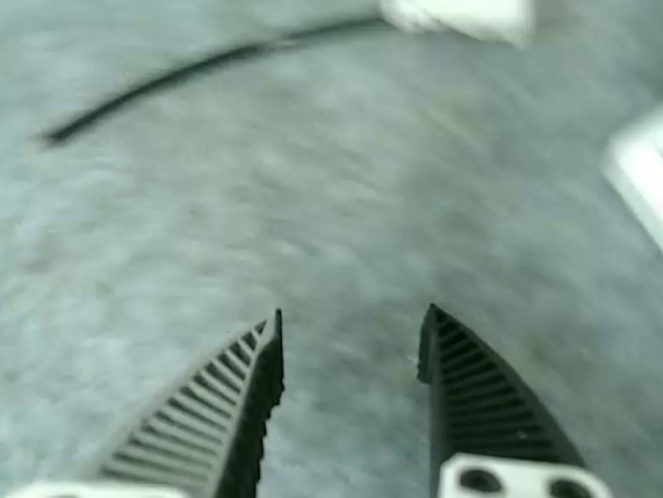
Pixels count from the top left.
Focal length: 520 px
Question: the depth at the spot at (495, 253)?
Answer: 14.8cm

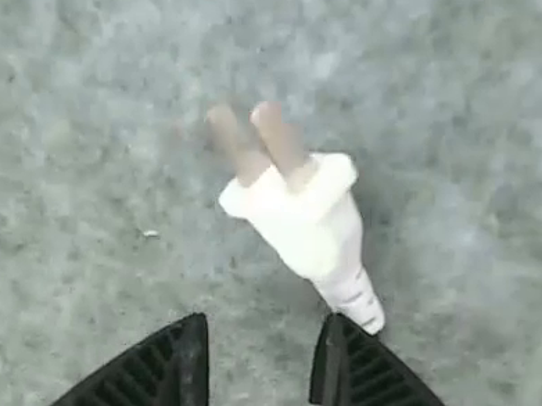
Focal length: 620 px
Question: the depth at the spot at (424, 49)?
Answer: 10.4cm

